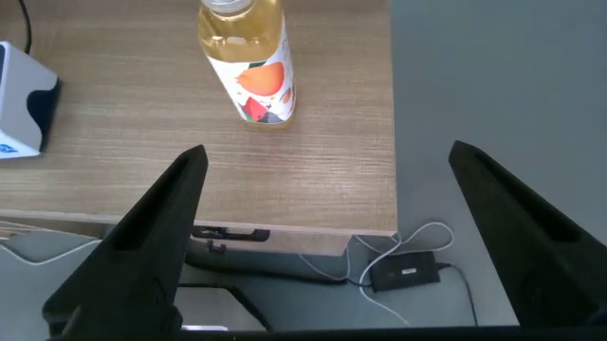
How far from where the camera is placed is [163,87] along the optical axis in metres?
0.380

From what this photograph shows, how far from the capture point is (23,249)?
41.84 inches

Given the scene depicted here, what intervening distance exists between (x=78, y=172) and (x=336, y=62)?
1.071ft

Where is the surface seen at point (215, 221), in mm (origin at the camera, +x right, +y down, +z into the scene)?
(-91, 55, 322)

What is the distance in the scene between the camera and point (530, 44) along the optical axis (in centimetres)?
119.3

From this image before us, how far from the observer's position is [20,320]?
0.984 metres

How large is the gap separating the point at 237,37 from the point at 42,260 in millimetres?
1251

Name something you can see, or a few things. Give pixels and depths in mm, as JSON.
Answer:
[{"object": "bottle", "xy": [248, 62], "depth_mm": 233}]

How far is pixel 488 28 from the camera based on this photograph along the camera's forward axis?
1230mm

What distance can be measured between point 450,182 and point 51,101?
1.064 meters

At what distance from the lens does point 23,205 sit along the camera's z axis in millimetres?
340

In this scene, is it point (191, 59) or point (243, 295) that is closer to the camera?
point (191, 59)

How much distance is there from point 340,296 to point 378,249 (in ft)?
0.621

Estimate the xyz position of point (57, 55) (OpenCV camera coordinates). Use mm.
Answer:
(-327, -150, 407)

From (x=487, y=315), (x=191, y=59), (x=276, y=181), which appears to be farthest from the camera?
(x=487, y=315)

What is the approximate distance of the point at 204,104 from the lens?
0.368m

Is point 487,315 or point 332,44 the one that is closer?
point 332,44

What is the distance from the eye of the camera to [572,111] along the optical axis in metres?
1.109
